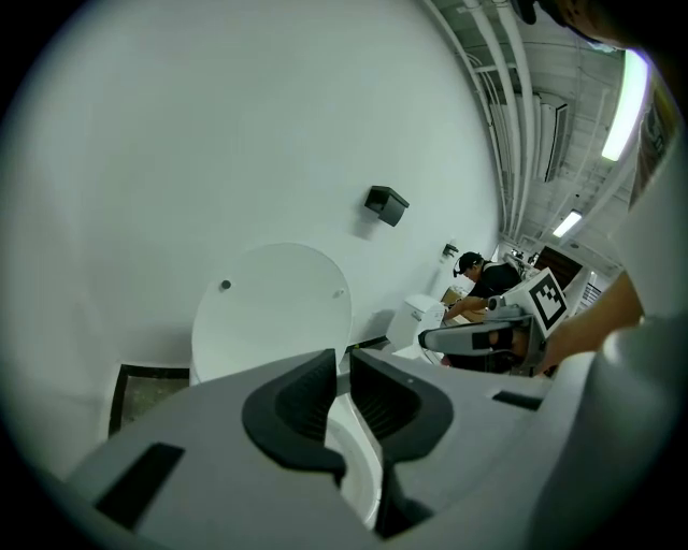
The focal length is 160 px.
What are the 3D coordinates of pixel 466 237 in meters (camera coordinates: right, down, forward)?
(1.537, -0.432, 1.724)

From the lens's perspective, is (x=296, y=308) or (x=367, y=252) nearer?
(x=296, y=308)

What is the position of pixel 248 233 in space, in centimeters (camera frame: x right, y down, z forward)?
(-31.4, -12.9, 48.8)

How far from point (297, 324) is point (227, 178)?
0.46m

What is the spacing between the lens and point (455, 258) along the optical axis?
1759 mm

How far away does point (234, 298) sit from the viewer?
259 mm

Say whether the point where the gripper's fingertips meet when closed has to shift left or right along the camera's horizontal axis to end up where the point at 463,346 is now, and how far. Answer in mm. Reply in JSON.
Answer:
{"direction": "right", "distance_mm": 120}

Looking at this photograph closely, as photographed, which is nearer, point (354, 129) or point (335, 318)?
point (335, 318)

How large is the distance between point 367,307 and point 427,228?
28.48 inches

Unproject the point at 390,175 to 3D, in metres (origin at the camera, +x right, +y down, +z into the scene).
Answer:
(0.230, -0.469, 0.700)

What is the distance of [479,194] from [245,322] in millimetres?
2429

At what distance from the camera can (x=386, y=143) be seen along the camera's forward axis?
60.1 cm

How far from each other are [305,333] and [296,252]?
0.20 meters

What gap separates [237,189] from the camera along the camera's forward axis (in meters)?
0.41

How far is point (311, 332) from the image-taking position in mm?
385

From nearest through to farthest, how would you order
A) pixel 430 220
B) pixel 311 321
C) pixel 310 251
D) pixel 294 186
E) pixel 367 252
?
pixel 310 251, pixel 311 321, pixel 294 186, pixel 367 252, pixel 430 220

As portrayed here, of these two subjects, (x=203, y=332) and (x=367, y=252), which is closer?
(x=203, y=332)

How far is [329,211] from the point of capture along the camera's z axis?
0.62 metres

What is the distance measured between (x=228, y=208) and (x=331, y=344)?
50.9 cm

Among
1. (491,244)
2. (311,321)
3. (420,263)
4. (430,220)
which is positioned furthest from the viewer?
(491,244)

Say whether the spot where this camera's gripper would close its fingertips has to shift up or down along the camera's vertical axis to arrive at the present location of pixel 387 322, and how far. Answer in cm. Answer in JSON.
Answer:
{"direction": "down", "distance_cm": 40.5}

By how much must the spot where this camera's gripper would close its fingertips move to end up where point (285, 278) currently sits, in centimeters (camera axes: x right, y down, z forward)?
(-12.4, -4.0, 20.4)

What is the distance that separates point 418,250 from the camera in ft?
3.77

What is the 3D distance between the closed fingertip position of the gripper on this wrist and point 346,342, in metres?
0.37

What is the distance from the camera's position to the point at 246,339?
0.29m

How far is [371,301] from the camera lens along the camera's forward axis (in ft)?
3.55

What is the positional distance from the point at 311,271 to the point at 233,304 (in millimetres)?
166
